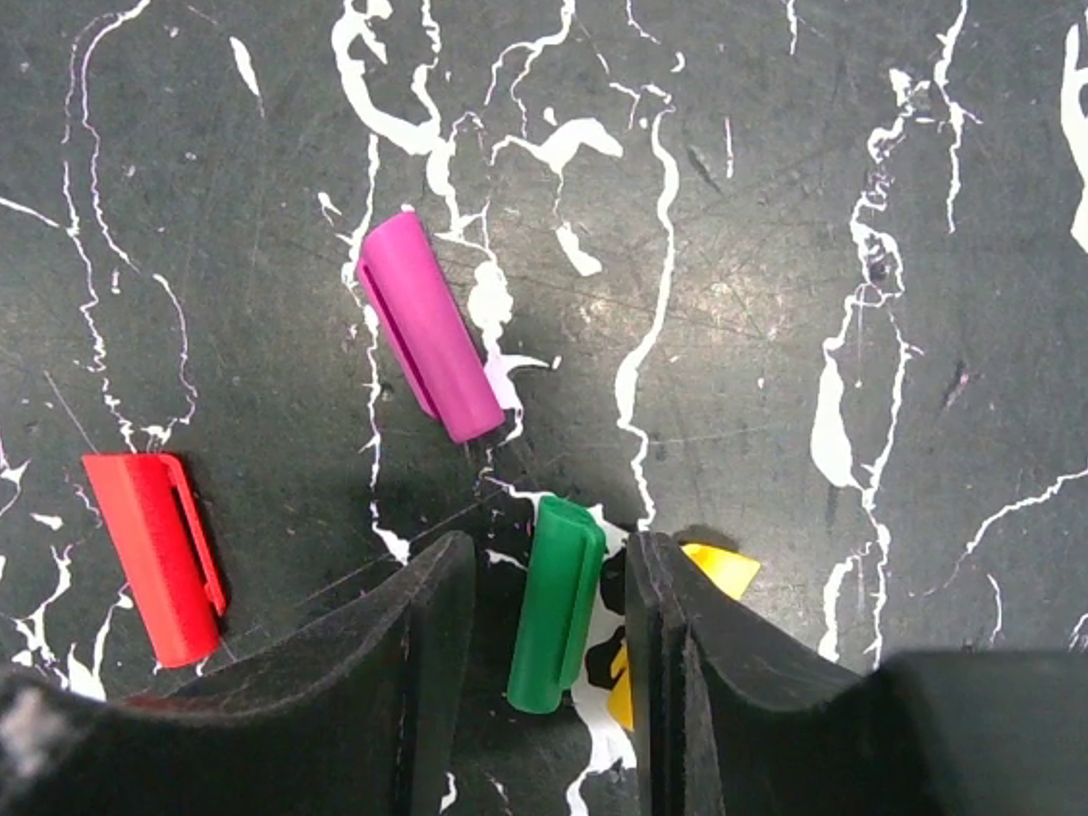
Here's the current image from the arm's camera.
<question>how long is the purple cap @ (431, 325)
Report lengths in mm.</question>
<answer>41 millimetres</answer>
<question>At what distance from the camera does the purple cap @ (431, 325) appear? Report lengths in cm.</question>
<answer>13.7 centimetres</answer>
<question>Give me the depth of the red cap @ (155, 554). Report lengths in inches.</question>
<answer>5.4 inches</answer>
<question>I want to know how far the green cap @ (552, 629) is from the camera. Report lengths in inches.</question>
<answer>5.8 inches</answer>
